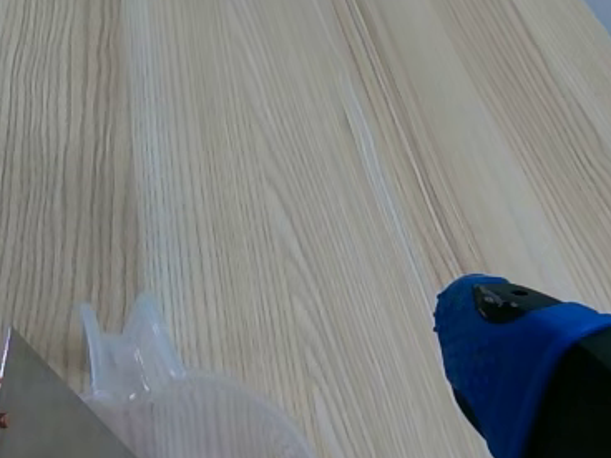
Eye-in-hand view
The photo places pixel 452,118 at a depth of 45.3 centimetres.
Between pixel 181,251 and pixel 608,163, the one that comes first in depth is pixel 181,251.
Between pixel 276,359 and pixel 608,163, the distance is 28.2 centimetres.
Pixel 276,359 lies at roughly 30.8 centimetres from the camera.
